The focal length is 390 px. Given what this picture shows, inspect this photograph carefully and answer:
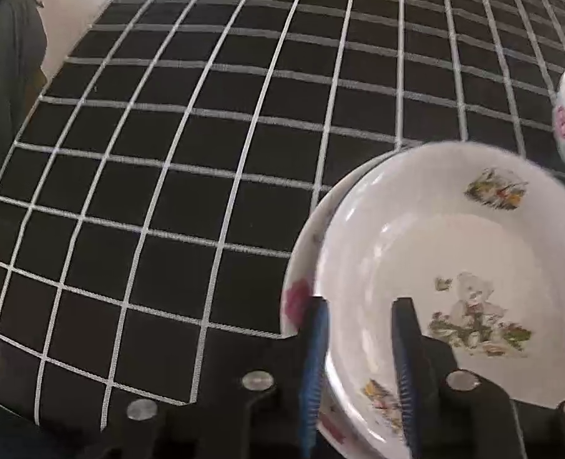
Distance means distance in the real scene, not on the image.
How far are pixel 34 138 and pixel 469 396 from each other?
1.067ft

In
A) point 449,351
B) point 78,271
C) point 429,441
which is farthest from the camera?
point 78,271

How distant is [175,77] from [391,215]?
200 millimetres

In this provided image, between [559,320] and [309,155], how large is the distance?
7.43 inches

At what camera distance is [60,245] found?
223 millimetres

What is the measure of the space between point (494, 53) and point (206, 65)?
263 millimetres

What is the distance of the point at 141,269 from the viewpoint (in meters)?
0.217

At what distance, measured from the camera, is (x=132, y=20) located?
31.0 cm

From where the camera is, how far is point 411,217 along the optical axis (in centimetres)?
19.6

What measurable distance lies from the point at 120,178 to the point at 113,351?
11.1 cm

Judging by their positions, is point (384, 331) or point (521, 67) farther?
point (521, 67)

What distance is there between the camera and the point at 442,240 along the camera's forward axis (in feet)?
0.635

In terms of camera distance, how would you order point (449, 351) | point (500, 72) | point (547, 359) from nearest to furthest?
point (449, 351) → point (547, 359) → point (500, 72)

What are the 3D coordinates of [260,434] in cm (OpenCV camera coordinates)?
(-0.6, 4.2, 7.0)

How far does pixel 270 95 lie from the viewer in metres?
0.268

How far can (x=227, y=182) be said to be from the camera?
240 mm

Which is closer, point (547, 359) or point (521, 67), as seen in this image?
point (547, 359)

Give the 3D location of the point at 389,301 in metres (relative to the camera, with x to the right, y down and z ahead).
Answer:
(0.052, 0.036, 0.180)

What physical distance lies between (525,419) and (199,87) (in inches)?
11.07

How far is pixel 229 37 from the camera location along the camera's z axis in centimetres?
29.5

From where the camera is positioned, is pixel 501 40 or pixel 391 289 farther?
pixel 501 40

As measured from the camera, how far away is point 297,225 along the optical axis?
0.227 m

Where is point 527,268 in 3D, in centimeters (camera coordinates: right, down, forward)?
(13.9, 2.5, 18.7)
